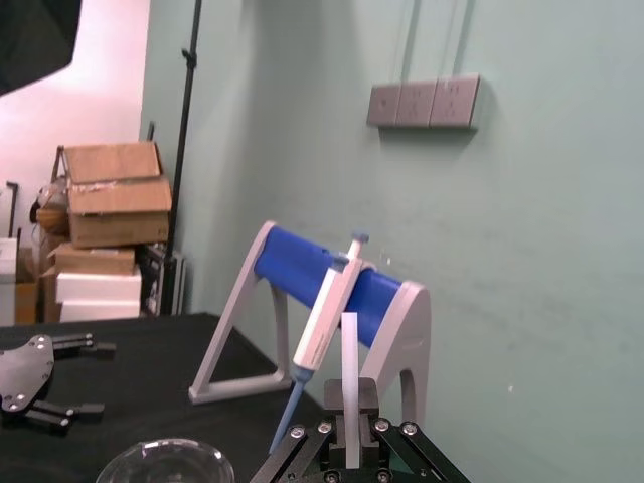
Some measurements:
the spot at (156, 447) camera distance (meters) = 0.32
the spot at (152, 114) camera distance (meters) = 2.24
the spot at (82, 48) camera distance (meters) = 2.17
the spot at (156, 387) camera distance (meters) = 0.59
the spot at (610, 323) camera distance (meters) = 0.57
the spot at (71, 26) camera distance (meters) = 1.10
